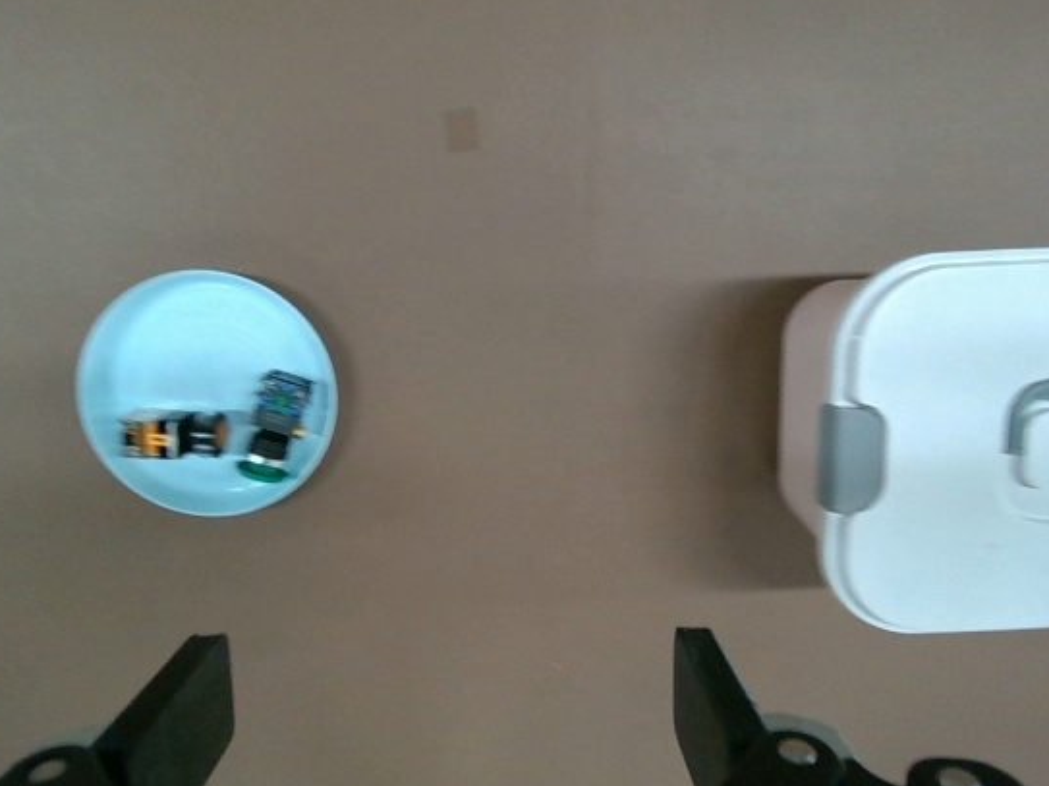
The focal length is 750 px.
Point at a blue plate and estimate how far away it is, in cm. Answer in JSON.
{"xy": [190, 338], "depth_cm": 55.2}
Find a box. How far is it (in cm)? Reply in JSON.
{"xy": [982, 450], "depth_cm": 43.5}
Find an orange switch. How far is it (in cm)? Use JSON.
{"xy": [169, 439], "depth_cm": 52.6}
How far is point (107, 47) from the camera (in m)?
0.518
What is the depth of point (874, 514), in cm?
43.7
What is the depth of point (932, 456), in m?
0.433
